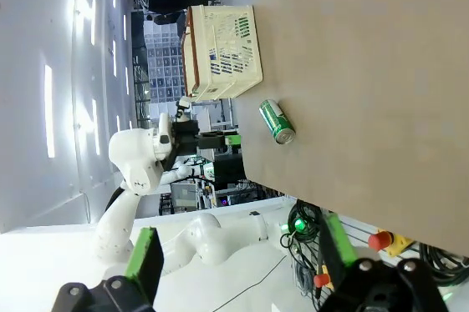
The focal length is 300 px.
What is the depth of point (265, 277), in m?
1.805
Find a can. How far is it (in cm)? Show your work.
Position in the image: (276, 123)
Opposite edges: (268, 127), (285, 116)
Span in the image = √((285 - 268)² + (127 - 116)²) = 20 px
Actual span ≈ 5.1 cm
Distance from the camera = focal length · actual span / span in the image = 300 · 5.1 / 20 = 76.5 cm
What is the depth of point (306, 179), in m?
0.706
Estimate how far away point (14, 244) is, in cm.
154.7
